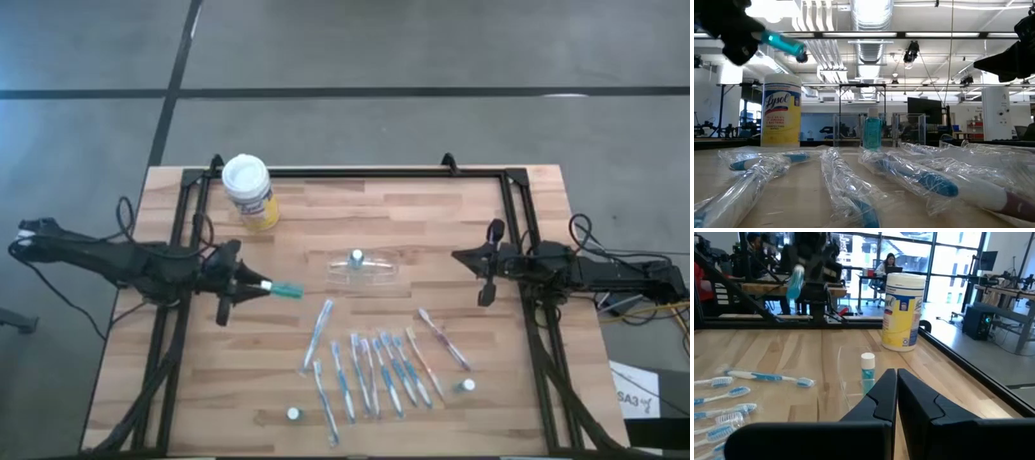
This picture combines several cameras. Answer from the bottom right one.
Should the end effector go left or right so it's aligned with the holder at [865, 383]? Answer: It's left for the holder at [865, 383].
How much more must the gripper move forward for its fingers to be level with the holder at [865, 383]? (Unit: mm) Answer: 209 mm along the approach axis.
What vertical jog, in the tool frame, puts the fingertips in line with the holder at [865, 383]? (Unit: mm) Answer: That's 130 mm down, gripper frame.
